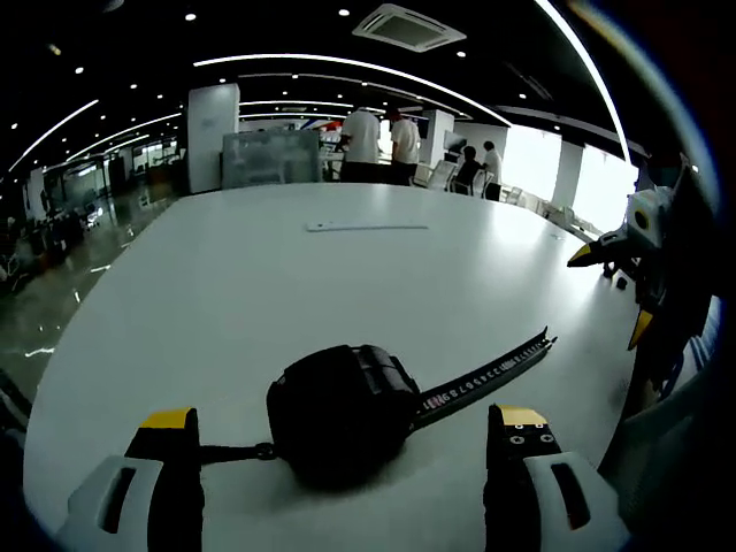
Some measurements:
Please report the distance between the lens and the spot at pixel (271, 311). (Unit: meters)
0.262

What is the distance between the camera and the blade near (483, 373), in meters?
0.209

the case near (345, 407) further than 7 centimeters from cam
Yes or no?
yes

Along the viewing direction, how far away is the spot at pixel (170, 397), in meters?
0.150

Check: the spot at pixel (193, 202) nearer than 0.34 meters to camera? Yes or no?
no

